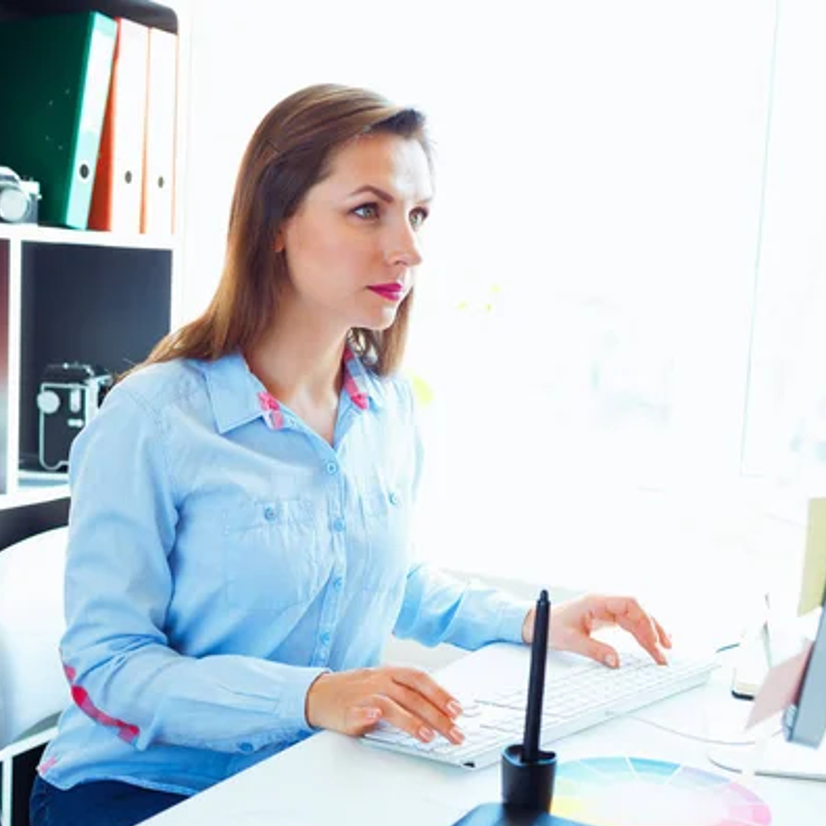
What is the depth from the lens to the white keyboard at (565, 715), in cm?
118.9
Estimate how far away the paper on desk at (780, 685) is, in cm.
79.9
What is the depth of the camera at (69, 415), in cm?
216.8
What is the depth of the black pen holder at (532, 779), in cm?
93.8
